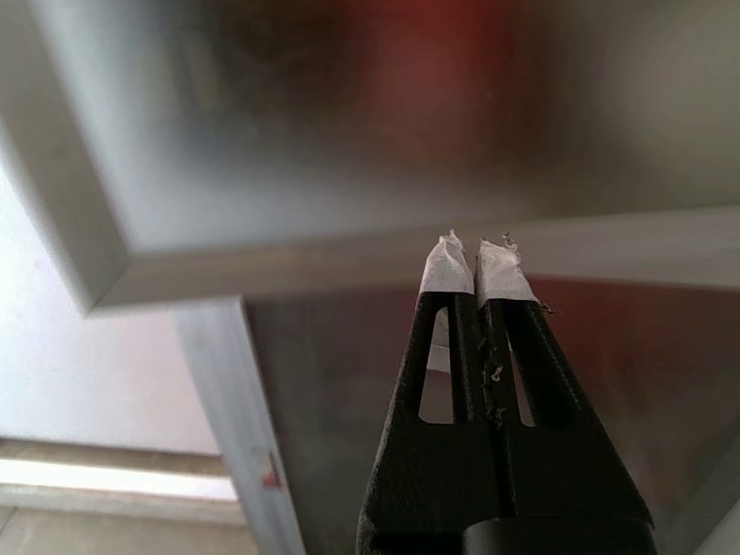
Seen from the camera, the point at <637, 278> lies at a depth of 40.5 centimeters.
The Euclidean distance from the point at <637, 278> to the point at <615, 409> measures 17.5 centimeters.
The actual distance between the point at <344, 397> and the point at <593, 351> is close to 25.3 centimeters.
The distance from the camera to the point at <344, 397> is 56.0 centimeters.
The point at <265, 510> appears at a camera distance of 73.0 centimeters.
The point at <350, 364> and the point at <657, 336> are 28.3 centimeters apart.
In this image, the depth of the point at <593, 351> is roughly 46.6 centimeters.
Looking at the point at <615, 409> and the point at <657, 336>, what sits nearer the lens is the point at <657, 336>.
